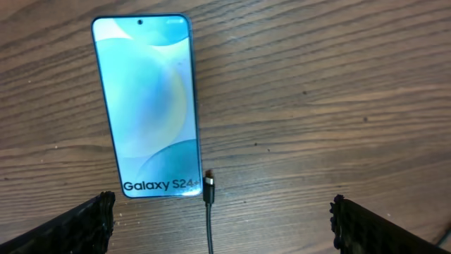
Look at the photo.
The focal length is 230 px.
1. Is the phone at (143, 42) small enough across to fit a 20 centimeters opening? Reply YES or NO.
YES
